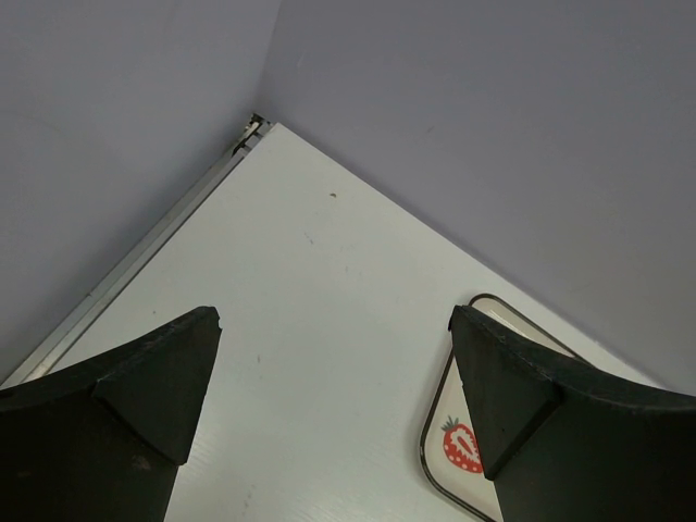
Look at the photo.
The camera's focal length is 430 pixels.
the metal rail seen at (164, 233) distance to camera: 470 millimetres.
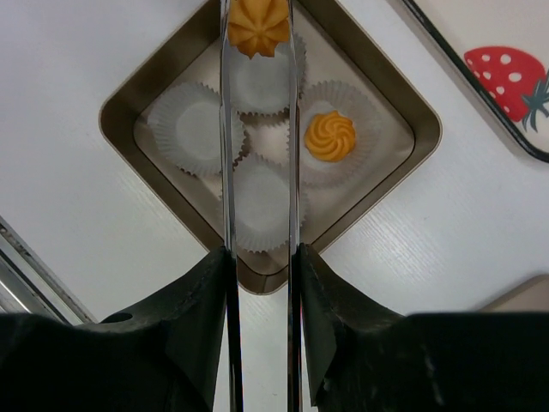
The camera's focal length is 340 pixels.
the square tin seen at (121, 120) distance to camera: 267 millimetres.
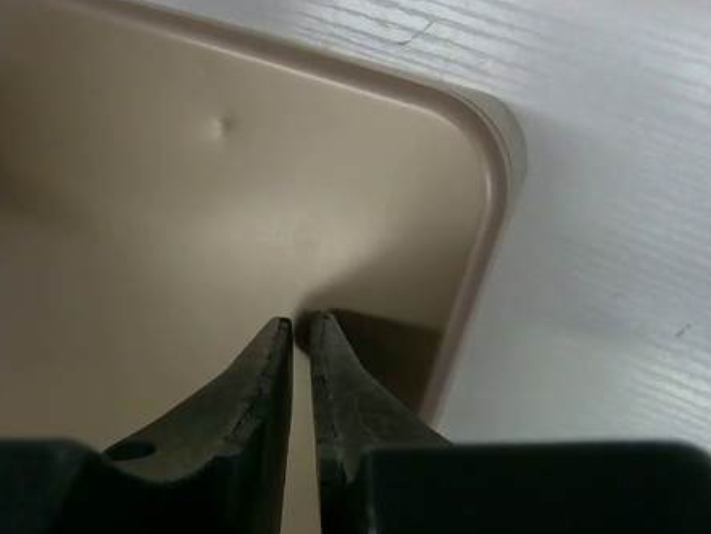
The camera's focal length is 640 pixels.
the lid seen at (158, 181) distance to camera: 154 millimetres.
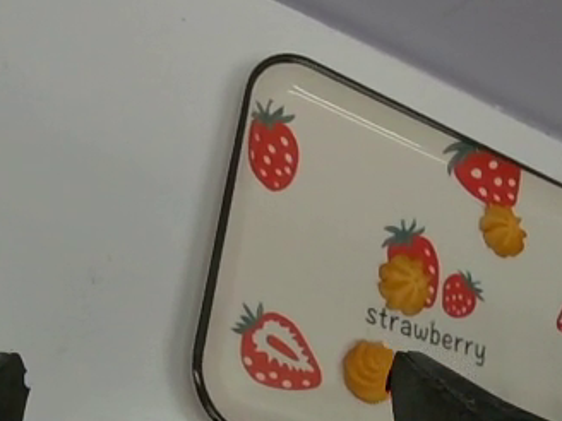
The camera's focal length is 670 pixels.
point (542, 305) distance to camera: 538 millimetres.
